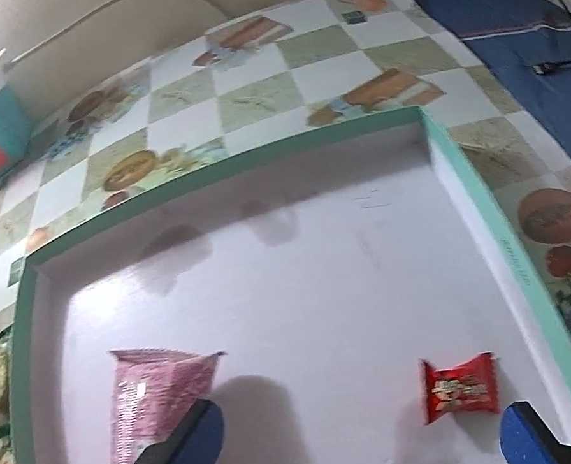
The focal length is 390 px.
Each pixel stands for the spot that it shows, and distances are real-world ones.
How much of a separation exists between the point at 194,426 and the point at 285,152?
171 millimetres

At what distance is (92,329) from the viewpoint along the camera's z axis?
222 mm

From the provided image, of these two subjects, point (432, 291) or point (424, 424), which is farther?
point (432, 291)

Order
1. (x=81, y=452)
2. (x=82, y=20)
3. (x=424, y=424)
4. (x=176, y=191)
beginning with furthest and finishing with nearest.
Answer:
(x=82, y=20)
(x=176, y=191)
(x=81, y=452)
(x=424, y=424)

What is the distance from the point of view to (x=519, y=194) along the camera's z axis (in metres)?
0.204

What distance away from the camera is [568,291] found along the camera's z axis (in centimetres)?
16.4

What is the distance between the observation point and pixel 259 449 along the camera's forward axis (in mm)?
161

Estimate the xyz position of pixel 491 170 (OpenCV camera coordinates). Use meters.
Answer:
(0.125, -0.042, 0.218)

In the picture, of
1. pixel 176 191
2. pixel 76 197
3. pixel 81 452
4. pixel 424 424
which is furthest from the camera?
pixel 76 197

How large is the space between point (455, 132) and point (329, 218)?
4.27 inches

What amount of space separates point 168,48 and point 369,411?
1.369 feet

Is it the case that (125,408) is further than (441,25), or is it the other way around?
(441,25)

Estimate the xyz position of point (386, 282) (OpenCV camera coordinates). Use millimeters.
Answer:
(51, 25, 191)

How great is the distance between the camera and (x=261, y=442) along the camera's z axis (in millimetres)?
162

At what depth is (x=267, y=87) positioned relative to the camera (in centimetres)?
31.2

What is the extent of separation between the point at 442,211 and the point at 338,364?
0.103m

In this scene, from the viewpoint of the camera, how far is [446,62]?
28.5 centimetres

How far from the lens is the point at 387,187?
0.225 metres

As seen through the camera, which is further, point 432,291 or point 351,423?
point 432,291

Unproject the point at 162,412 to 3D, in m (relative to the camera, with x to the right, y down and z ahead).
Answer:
(-0.053, 0.071, 0.144)

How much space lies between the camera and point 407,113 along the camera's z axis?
0.721 ft

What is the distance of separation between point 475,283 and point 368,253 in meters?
0.058

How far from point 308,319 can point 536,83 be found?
0.860 ft
